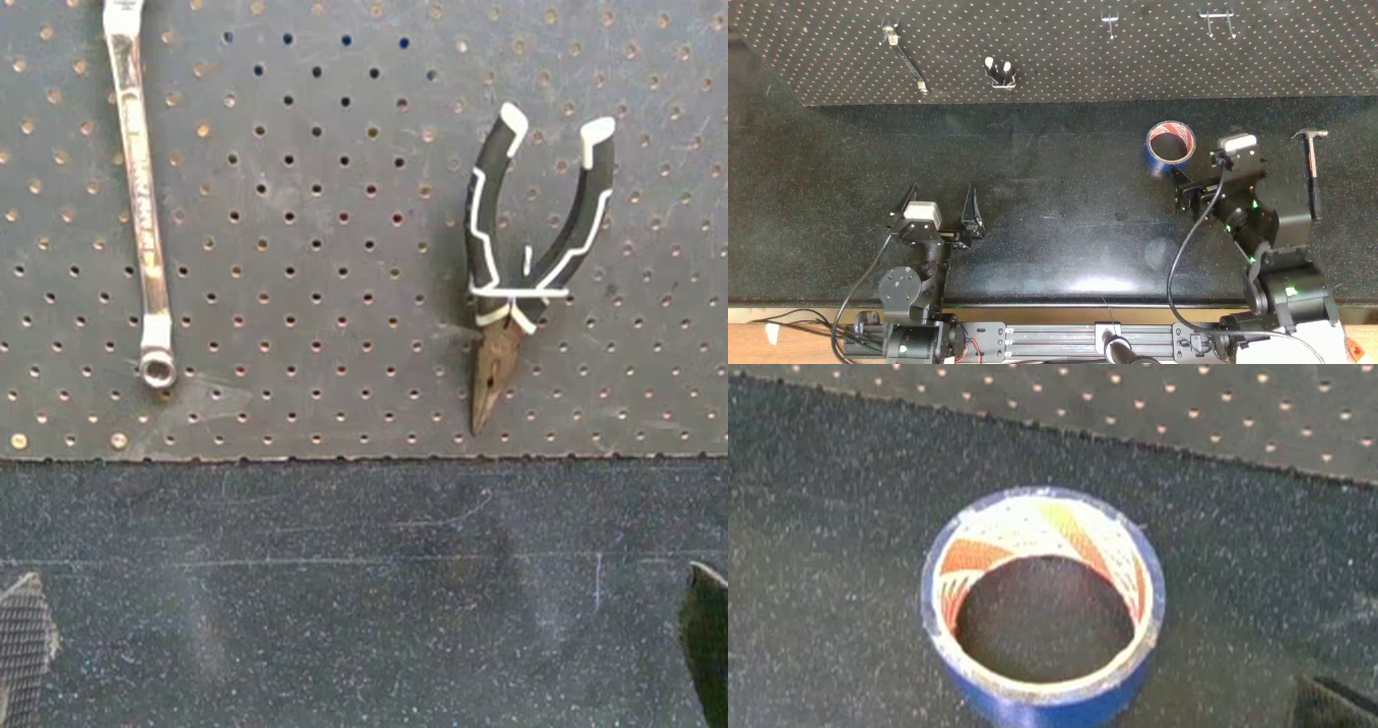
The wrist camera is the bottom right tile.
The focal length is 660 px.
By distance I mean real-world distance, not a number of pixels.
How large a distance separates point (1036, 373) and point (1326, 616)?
171 millimetres

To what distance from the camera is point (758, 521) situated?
32.3cm

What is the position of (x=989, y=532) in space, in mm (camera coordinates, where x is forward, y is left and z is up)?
(280, 28, 6)

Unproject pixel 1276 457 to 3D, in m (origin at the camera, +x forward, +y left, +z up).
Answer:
(0.325, -0.107, 0.043)

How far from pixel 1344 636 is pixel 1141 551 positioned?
10.1 cm

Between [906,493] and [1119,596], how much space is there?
0.118m

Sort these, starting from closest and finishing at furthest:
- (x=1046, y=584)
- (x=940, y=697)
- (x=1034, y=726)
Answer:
(x=1034, y=726) < (x=940, y=697) < (x=1046, y=584)

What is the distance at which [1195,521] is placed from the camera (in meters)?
0.319

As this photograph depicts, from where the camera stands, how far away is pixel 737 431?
35.3cm

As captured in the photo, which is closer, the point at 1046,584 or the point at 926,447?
the point at 1046,584

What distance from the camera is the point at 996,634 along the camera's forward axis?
0.293m

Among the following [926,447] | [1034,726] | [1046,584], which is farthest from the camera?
[926,447]

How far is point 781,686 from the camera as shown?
11.08 inches

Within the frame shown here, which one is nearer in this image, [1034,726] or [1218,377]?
[1034,726]

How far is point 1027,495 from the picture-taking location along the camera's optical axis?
0.882ft

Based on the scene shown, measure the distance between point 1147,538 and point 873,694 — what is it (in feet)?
0.464

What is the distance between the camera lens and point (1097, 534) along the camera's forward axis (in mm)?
279

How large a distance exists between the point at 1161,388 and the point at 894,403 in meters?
0.149

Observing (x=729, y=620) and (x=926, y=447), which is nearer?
(x=729, y=620)

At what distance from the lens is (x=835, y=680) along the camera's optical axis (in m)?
0.283

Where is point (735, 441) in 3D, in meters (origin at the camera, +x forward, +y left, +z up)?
(0.348, 0.177, 0.058)

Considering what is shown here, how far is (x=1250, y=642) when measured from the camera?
0.949 ft

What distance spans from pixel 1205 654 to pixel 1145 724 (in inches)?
1.57
